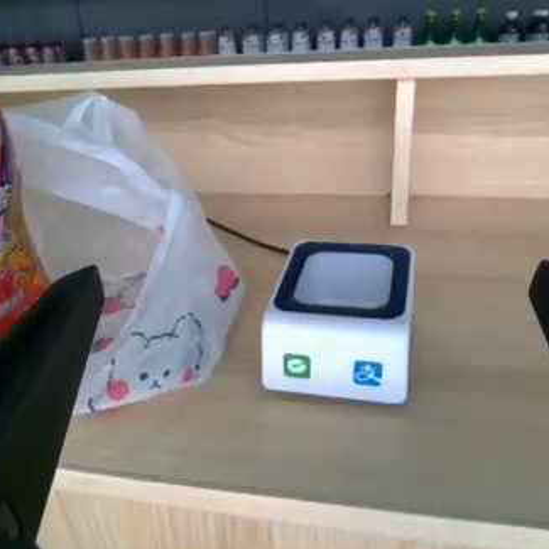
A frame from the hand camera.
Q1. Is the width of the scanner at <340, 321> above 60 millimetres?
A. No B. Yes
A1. B

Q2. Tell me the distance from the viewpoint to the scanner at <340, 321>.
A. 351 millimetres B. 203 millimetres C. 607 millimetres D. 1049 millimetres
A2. A

